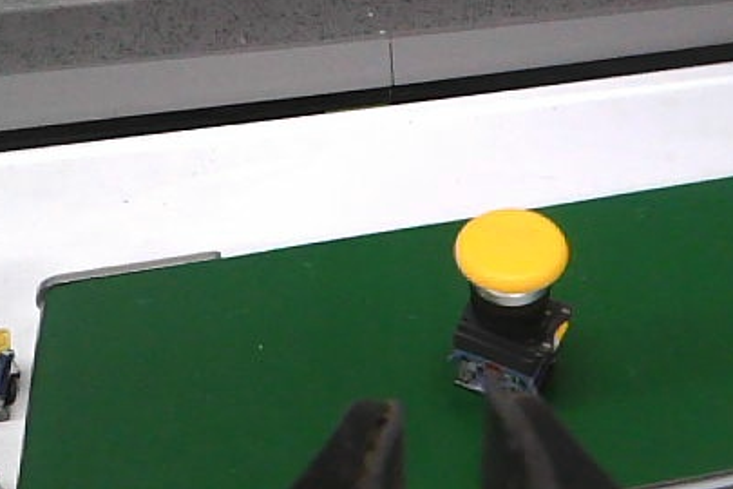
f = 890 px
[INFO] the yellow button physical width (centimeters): 3.8
